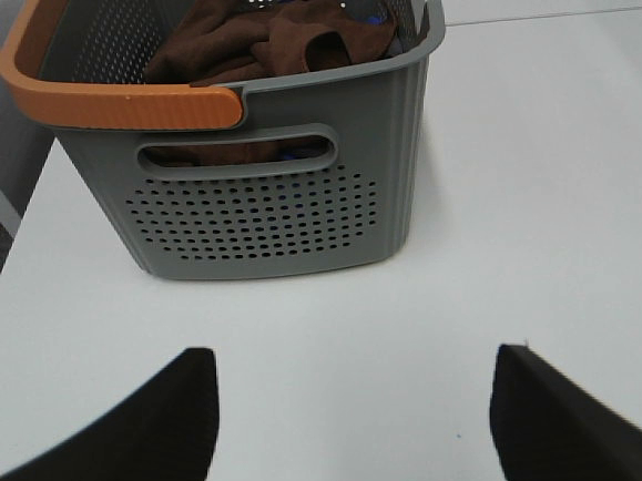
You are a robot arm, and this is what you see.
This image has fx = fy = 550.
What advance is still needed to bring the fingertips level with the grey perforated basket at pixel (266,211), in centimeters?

26.0 cm

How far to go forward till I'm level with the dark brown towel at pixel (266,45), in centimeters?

34.4 cm

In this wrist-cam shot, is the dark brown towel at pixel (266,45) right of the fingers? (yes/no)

no

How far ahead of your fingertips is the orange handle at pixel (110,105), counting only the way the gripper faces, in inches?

8.1 in

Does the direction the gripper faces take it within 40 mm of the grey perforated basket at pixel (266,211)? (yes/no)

no

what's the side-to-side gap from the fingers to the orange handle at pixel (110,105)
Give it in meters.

0.128 m to the left

